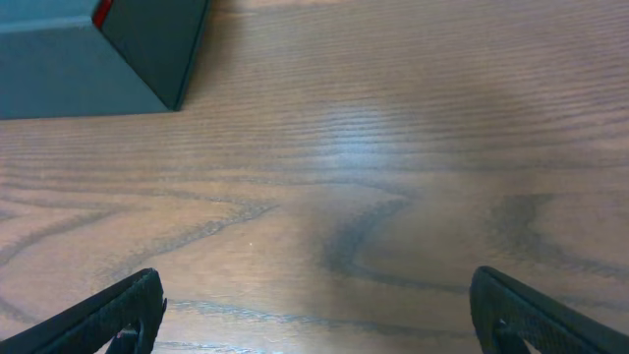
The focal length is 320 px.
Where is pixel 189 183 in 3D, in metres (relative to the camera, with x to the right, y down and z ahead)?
(-0.083, 0.006, 0.217)

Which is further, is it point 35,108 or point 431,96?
point 35,108

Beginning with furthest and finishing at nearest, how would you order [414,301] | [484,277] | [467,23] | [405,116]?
1. [467,23]
2. [405,116]
3. [414,301]
4. [484,277]

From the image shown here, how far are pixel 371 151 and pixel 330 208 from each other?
0.05 metres

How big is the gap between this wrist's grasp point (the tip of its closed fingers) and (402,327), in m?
0.09

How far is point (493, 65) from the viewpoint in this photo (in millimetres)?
219

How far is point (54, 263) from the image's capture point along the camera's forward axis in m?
0.21

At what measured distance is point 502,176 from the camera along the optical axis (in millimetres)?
185

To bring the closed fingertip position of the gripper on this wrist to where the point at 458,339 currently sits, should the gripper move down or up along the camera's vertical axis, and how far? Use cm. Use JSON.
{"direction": "down", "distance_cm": 4.6}

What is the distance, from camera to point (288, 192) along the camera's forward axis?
0.665 feet

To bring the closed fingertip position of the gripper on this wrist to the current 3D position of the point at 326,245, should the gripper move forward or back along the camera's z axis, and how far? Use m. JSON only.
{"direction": "forward", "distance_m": 0.090}

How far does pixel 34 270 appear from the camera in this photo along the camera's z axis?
0.681ft

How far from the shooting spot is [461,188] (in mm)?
186

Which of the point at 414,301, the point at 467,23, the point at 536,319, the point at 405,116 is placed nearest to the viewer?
the point at 536,319

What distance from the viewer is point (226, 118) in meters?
0.23

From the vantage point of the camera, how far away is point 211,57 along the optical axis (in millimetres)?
266

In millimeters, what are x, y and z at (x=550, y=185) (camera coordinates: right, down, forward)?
(136, 6, 179)

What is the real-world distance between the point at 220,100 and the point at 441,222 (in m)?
0.18

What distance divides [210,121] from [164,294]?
0.399 feet

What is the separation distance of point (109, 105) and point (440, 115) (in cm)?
24.1

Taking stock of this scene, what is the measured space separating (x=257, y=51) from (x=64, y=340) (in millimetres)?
240

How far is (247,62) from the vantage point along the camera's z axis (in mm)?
257

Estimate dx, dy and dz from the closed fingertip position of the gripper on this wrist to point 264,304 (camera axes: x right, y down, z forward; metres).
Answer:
(-0.026, 0.037, 0.082)

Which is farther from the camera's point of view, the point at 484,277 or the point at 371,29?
the point at 371,29

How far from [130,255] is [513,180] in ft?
0.78

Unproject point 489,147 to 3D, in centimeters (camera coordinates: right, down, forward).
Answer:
(10.9, -1.7, 19.4)

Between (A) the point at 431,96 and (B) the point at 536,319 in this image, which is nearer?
(B) the point at 536,319
